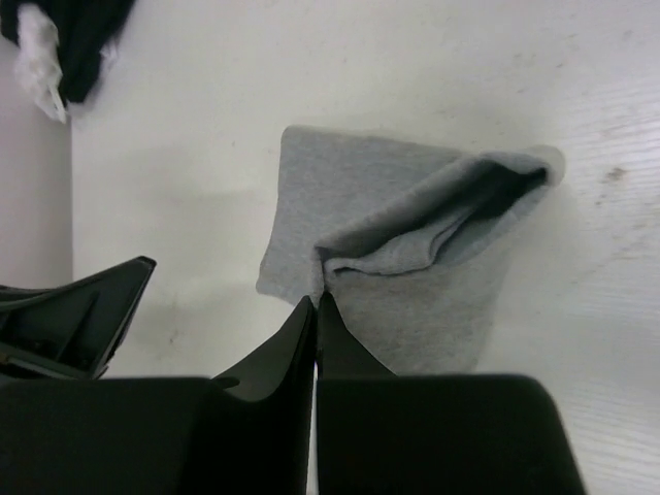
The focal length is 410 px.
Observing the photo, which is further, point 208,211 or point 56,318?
point 208,211

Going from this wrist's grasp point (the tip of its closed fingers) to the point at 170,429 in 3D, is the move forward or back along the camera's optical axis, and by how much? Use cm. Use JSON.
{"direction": "back", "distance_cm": 11.8}

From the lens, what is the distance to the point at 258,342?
1.323ft

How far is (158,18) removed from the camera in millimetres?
496

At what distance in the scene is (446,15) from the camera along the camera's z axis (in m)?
0.29

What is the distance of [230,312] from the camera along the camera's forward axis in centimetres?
42.6

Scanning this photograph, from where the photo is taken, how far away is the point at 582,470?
244mm

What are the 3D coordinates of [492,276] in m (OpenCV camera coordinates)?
(0.107, 0.017, 0.269)

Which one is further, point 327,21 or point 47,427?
point 327,21

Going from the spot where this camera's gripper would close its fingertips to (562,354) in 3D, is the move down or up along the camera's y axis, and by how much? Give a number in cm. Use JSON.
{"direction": "down", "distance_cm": 4.5}

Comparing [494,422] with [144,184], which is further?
[144,184]

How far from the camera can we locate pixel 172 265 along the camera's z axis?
0.48 meters

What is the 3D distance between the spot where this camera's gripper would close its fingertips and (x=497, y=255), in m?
0.17

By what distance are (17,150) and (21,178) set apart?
0.150 ft

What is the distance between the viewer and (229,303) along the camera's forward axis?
42.7 centimetres

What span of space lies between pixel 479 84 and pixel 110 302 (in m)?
0.29

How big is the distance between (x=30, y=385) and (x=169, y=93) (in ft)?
1.71

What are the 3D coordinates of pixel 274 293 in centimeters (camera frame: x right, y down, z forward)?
(-5.4, 4.0, 38.7)

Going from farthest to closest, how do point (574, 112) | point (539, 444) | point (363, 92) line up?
point (363, 92) > point (574, 112) > point (539, 444)

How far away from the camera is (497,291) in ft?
0.89

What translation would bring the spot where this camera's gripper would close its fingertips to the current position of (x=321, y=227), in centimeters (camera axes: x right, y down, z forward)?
(-0.4, -4.0, 20.0)

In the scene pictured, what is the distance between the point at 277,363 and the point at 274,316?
30.8cm

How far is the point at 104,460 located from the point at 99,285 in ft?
0.93

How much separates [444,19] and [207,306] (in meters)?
0.35

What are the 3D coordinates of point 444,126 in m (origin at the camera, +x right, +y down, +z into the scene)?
(0.081, -0.090, 0.290)

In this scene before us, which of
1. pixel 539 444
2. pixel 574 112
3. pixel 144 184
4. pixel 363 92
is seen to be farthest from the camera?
pixel 144 184

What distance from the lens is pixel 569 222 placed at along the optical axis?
0.25 metres
